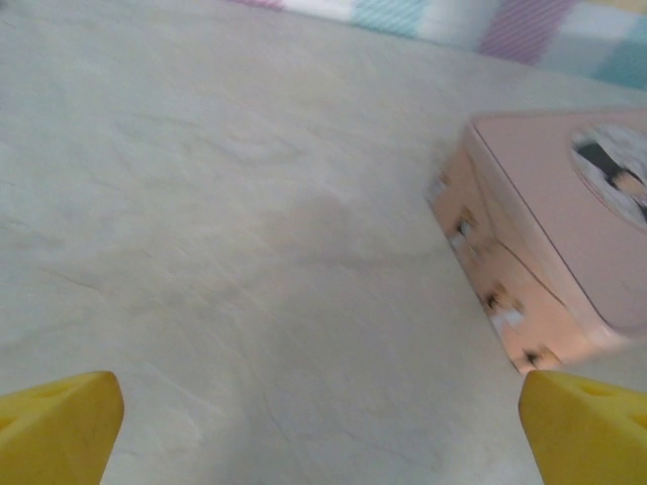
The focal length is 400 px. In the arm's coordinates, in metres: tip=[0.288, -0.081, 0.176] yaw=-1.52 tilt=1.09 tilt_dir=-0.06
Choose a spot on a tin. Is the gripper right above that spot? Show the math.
Tin: pixel (551, 237)
Where the gripper would land: (261, 471)
Offset right in the picture ≈ 0.158 m
Offset up in the picture ≈ 0.116 m
Picture right, in the arm's axes = (cos(yaw), sin(yaw)) = (cos(-1.52), sin(-1.52)) = (0.051, -0.999)
Picture up, in the arm's axes = (-sin(yaw), cos(yaw)) = (0.999, 0.051)
Move = offset right × picture right + offset up × picture up = 0.158 × (0.051, -0.999) + 0.116 × (0.999, 0.051) = (0.124, -0.152) m
New position = tip + move = (0.288, -0.081) + (0.124, -0.152) = (0.412, -0.233) m
Length of the move = √(0.124² + (-0.152)²) = 0.196 m
Lined up (within 0.02 m)? 0.196 ≥ 0.02, so no
